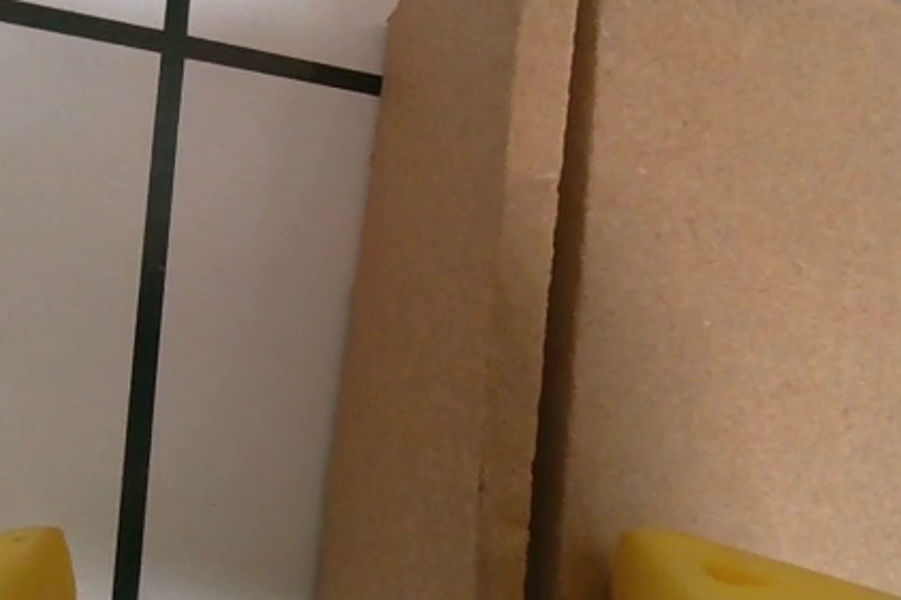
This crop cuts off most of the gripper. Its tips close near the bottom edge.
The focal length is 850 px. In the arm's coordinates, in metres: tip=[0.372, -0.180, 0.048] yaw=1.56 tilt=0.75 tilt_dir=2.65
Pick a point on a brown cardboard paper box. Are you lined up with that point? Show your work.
Brown cardboard paper box: pixel (688, 225)
Where the gripper would land if it went straight down: (233, 528)
Gap right in the picture ~ 0.042 m
Gap up in the picture ~ 0.040 m
Picture right, in the arm's axes = (cos(yaw), sin(yaw)) = (cos(1.56), sin(1.56)) = (0.011, 1.000)
Picture up, in the arm's axes = (-sin(yaw), cos(yaw)) = (-1.000, 0.011)
Move = gap right * picture right + gap up * picture up = 0.042 * (0.011, 1.000) + 0.040 * (-1.000, 0.011) = (-0.040, 0.042) m
Target = tip + move = (0.372, -0.180) + (-0.040, 0.042) = (0.332, -0.138) m
Distance to move = sqrt((-0.040)**2 + 0.042**2) = 0.058 m
Lined up (within 0.02 m)? 0.058 >= 0.02, so no
